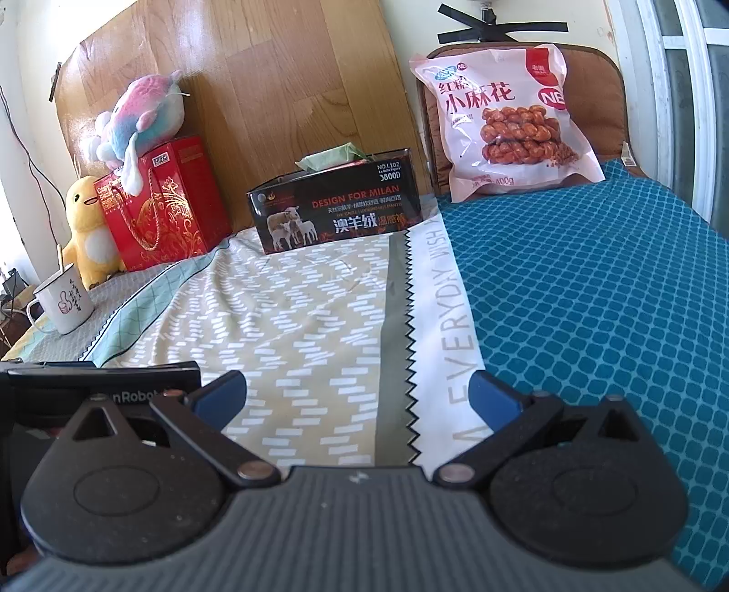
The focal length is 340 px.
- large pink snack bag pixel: 512,121
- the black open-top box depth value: 14.9 in
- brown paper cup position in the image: can't see any brown paper cup
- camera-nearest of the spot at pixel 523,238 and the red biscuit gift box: the spot at pixel 523,238
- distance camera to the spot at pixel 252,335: 10.4 in
